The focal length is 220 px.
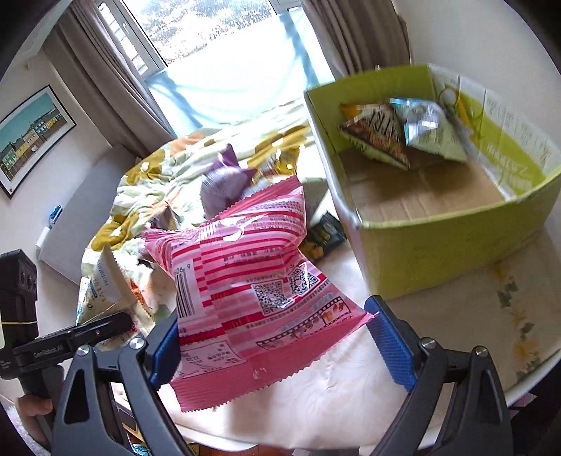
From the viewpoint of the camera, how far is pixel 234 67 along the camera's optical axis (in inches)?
41.11

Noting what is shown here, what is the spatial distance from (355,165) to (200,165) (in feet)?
2.759

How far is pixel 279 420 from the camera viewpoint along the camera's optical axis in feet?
0.508

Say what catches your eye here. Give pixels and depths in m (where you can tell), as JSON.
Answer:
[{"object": "small dark packet", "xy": [323, 235], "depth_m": 0.249}, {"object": "pink striped snack bag", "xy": [252, 274], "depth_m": 0.099}, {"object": "green cardboard box", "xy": [438, 239], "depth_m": 0.099}, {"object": "window", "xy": [217, 53]}]

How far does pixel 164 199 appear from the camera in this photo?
3.080 feet

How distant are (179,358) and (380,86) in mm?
410

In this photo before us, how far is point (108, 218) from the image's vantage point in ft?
3.070

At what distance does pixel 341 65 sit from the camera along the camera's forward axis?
929 mm

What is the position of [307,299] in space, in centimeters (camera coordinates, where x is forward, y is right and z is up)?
(10.0, 1.3, -3.0)

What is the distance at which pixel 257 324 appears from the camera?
93 mm

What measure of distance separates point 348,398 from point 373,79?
42.6 cm

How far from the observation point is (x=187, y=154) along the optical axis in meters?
1.019

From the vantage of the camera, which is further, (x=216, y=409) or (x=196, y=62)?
(x=196, y=62)

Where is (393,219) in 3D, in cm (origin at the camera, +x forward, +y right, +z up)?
(22.7, 13.3, 2.2)

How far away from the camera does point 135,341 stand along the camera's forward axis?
0.223ft

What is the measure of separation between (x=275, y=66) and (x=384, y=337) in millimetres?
1519

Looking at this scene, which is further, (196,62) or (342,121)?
(196,62)

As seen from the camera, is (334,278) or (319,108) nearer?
(334,278)
